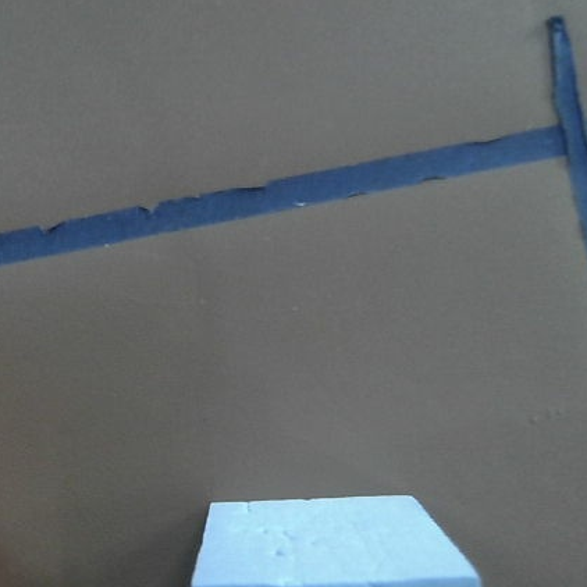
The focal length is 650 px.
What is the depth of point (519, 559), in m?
0.196
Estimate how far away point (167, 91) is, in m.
0.202
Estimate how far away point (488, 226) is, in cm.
20.1
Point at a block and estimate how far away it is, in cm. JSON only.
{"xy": [331, 558], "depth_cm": 14.9}
